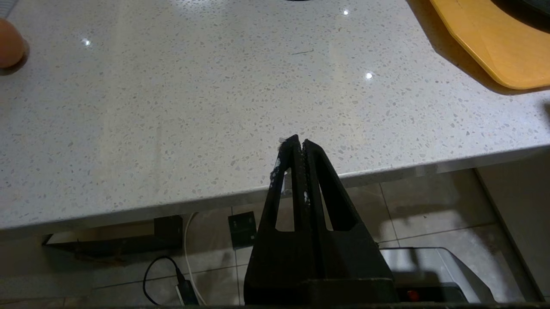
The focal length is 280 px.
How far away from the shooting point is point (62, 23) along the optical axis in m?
0.338

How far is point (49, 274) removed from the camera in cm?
86.5

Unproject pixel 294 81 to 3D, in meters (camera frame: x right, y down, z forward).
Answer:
(0.020, -0.081, 0.293)

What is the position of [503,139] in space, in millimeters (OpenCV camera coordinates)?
(214, -19, 260)

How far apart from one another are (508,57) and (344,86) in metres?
0.186

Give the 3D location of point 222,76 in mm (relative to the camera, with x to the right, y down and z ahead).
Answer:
(-56, -88, 297)

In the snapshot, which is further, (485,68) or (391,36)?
(391,36)

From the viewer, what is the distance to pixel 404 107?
277 millimetres

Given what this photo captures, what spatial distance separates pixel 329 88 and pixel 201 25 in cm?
17.4

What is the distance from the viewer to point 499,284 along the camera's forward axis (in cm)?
91.8

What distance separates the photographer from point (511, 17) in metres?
0.327

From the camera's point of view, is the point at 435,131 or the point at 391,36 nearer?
the point at 435,131

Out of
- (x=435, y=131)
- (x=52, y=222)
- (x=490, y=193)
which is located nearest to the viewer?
(x=52, y=222)

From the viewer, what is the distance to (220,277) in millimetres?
997

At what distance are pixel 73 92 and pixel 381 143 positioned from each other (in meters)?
0.319

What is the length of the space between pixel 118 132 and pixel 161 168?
63 mm

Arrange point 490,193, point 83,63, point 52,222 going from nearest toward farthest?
1. point 52,222
2. point 83,63
3. point 490,193

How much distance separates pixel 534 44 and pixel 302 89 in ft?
0.879

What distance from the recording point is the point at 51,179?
0.249 m

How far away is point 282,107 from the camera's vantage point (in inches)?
10.97

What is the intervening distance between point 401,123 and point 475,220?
1.002 meters

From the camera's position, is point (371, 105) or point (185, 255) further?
point (185, 255)

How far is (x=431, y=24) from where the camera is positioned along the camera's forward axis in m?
0.327
